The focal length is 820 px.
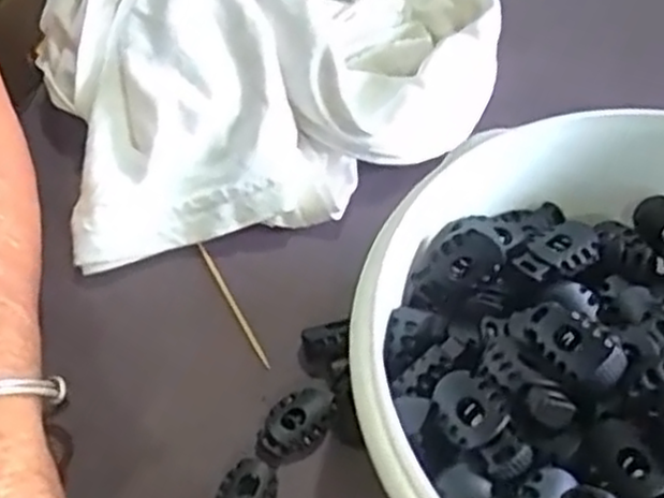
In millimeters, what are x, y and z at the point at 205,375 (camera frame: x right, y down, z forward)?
(-44, 43, 284)

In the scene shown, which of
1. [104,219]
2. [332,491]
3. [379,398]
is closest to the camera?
[379,398]

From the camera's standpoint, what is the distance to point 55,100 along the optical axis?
0.335 metres

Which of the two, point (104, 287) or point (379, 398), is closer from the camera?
point (379, 398)

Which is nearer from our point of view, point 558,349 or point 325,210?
point 558,349

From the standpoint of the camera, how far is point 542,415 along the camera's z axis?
201 mm

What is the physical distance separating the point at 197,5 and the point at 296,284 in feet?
0.379

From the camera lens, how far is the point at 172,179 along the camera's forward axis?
0.309 m

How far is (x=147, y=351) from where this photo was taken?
288 mm

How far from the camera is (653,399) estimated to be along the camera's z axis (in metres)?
0.205

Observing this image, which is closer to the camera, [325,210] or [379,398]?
[379,398]

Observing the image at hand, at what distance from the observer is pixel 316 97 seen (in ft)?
1.018

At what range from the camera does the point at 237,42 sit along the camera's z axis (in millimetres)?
313

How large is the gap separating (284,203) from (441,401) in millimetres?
122

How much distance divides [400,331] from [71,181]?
178mm

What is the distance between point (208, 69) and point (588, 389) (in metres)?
0.183

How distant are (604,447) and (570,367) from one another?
0.020 meters

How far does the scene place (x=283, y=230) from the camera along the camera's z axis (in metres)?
0.323

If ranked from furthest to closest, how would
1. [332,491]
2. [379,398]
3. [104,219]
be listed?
1. [104,219]
2. [332,491]
3. [379,398]

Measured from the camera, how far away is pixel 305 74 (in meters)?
0.309

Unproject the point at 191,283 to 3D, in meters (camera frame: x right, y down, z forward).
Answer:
(-0.053, 0.013, 0.309)

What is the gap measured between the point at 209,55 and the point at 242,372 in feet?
0.397

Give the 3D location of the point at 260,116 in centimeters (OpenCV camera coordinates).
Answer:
(-2.8, -5.1, 30.9)
